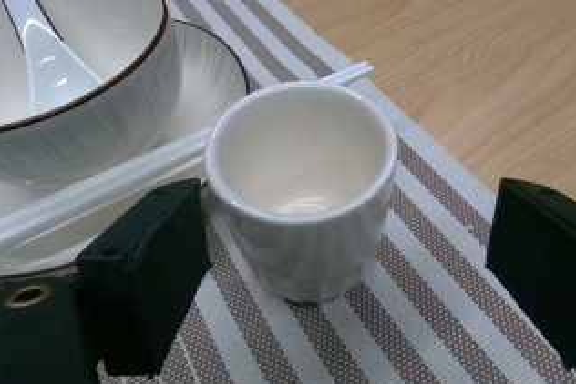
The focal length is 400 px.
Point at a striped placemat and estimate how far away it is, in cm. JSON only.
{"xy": [416, 359], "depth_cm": 15.8}
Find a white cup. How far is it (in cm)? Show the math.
Location: (301, 151)
Edge pixels: (277, 296), (313, 82)
Apparent size = √((313 - 277)² + (296 - 82)²) = 217 px
Real size ≈ 8.6 cm
Depth = focal length × real size / apparent size = 400 × 8.6 / 217 = 15.9 cm
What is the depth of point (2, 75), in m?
0.190
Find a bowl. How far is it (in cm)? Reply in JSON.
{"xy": [19, 148], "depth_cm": 14.1}
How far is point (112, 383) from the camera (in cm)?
15.7
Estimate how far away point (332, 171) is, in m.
0.171
